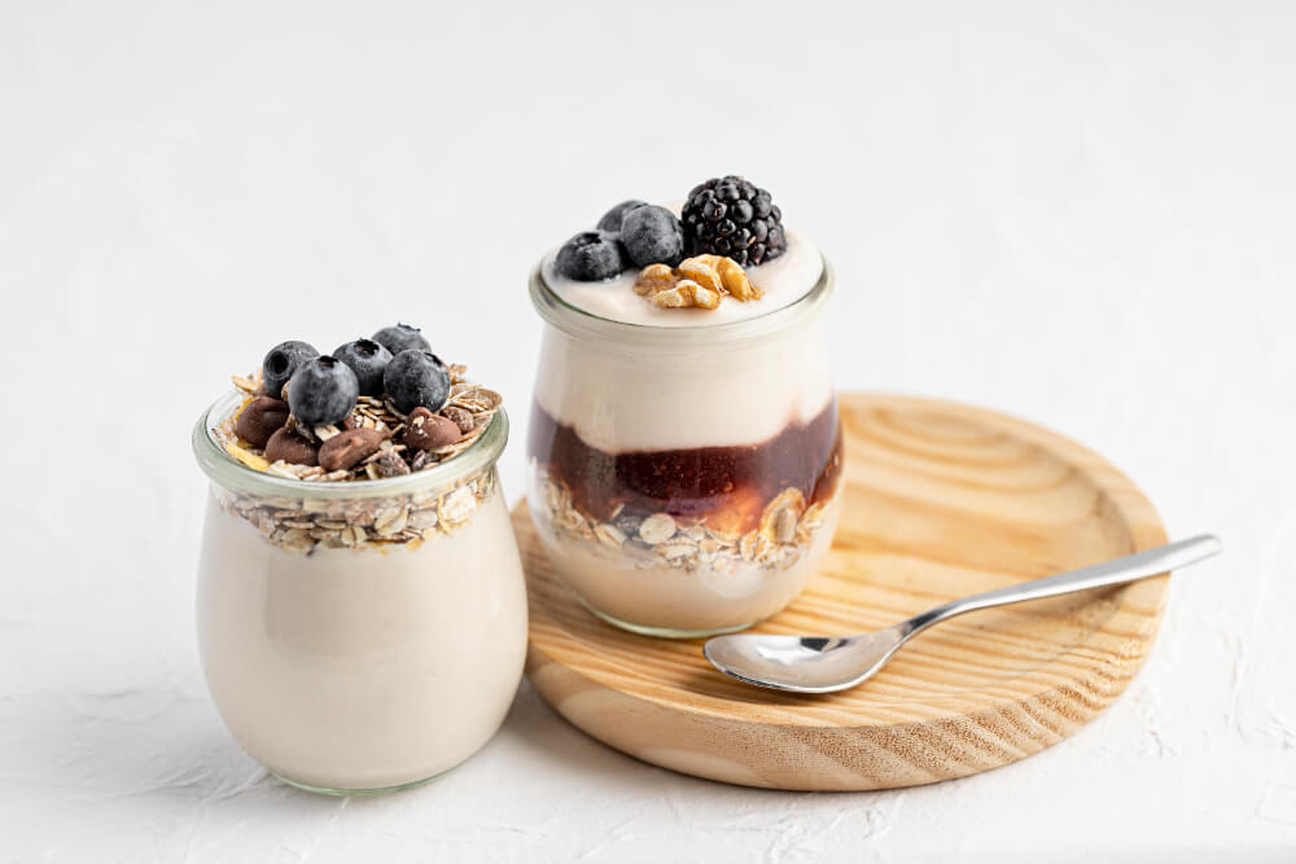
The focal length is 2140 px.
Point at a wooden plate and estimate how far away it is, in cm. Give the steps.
Position in the image: (881, 575)
Opposite edges: (570, 720), (1161, 529)
Span in pixels = sqrt((1161 - 570)^2 + (720 - 529)^2) = 621 px
Actual span: about 16.7 cm
Distance = focal length * actual span / span in pixels = 2140 * 16.7 / 621 = 57.5 cm
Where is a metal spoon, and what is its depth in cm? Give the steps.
Position in the image: (885, 643)
Opposite edges: (726, 674), (1220, 545)
Span in pixels = sqrt((1220 - 726)^2 + (674 - 545)^2) = 511 px
Actual span: about 13.4 cm
Distance = focal length * actual span / span in pixels = 2140 * 13.4 / 511 = 56.1 cm
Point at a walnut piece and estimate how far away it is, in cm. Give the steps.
Position in the image: (696, 283)
Opposite edges: (635, 285), (758, 288)
Span in pixels = sqrt((758 - 635)^2 + (288 - 285)^2) = 123 px
Actual span: about 3.1 cm
Distance = focal length * actual span / span in pixels = 2140 * 3.1 / 123 = 53.9 cm
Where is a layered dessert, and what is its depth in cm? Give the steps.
Position in the image: (358, 566)
Opposite edges: (350, 345), (370, 792)
Span in pixels = sqrt((370 - 350)^2 + (792 - 345)^2) = 447 px
Actual span: about 10.6 cm
Distance = focal length * actual span / span in pixels = 2140 * 10.6 / 447 = 50.7 cm
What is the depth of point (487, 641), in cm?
52.3
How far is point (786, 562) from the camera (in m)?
0.567
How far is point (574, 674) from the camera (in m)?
0.552
